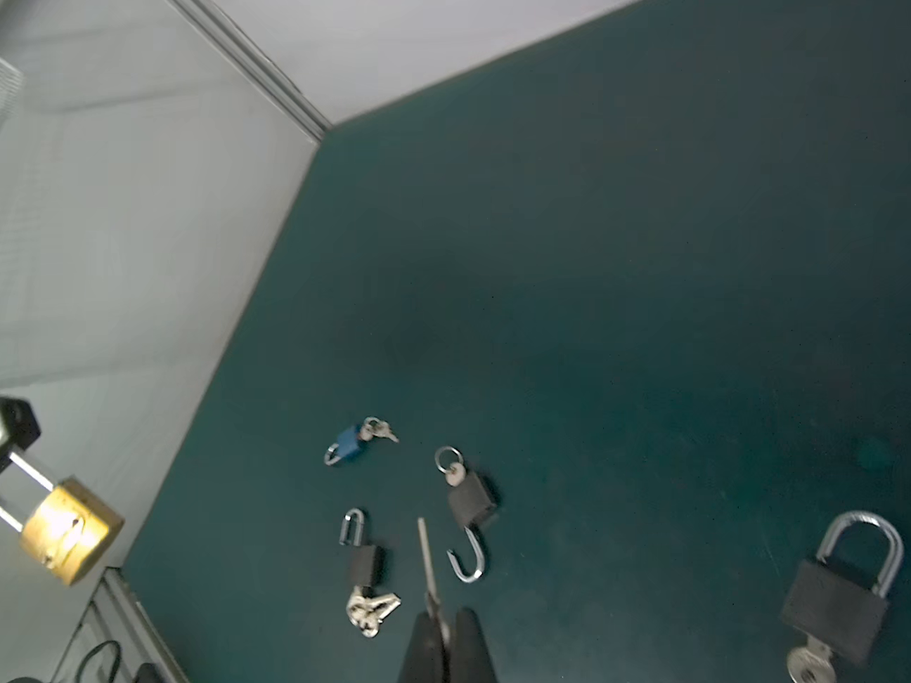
longest side of the padlock seen at (838, 612) ... 6.0 cm
